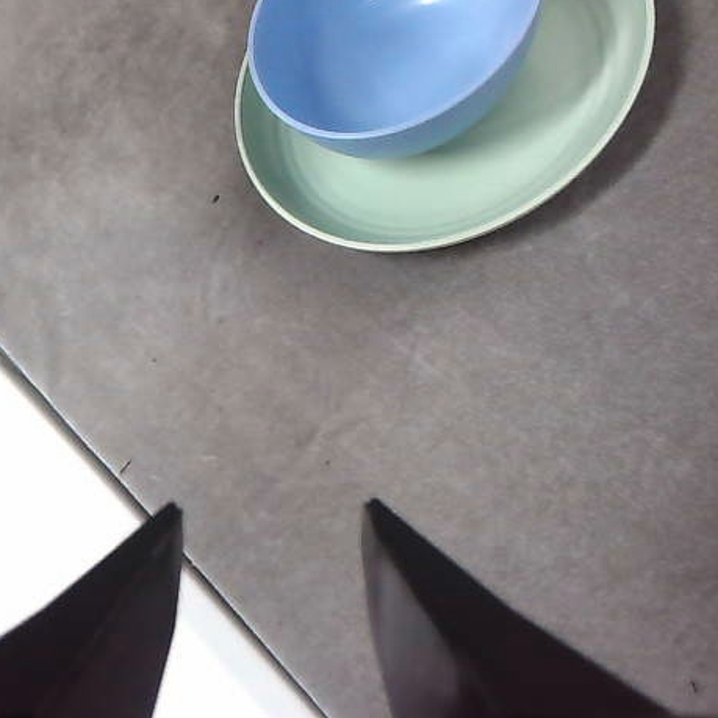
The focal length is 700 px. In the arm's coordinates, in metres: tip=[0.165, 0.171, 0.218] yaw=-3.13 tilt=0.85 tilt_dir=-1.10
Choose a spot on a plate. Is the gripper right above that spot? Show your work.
Plate: pixel (554, 124)
Where the gripper would land: (484, 589)
Error right in the picture ≈ 0.054 m
Error up in the picture ≈ 0.198 m
Picture right, in the arm's axes = (cos(yaw), sin(yaw)) = (cos(-3.13), sin(-3.13)) = (-1.000, -0.012)
Picture up, in the arm's axes = (-sin(yaw), cos(yaw)) = (0.012, -1.000)
Move = error right × picture right + error up × picture up = 0.054 × (-1.000, -0.012) + 0.198 × (0.012, -1.000) = (-0.052, -0.199) m
Target = tip + move = (0.165, 0.171) + (-0.052, -0.199) = (0.113, -0.028) m
Distance to move = √((-0.052)² + (-0.199)²) = 0.206 m
Lined up (within 0.02 m)? 0.206 ≥ 0.02, so no
